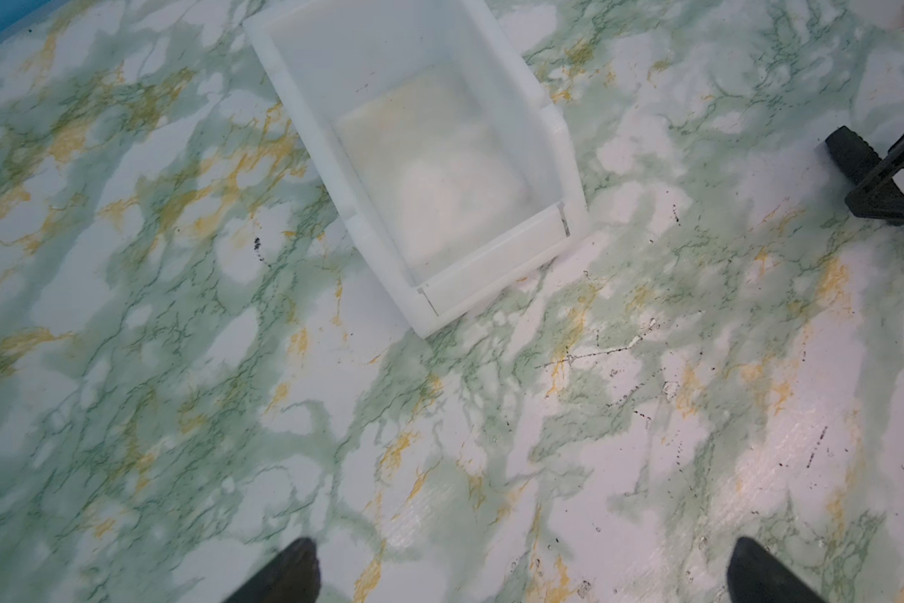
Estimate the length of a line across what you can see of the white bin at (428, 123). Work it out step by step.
True size ≈ 11.9 cm
Opposite edges: (325, 183), (530, 73)
Size in pixels = √((530 − 325)² + (183 − 73)²) = 233 px
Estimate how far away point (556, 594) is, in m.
0.248
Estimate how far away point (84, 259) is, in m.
0.287
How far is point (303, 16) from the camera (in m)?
0.237
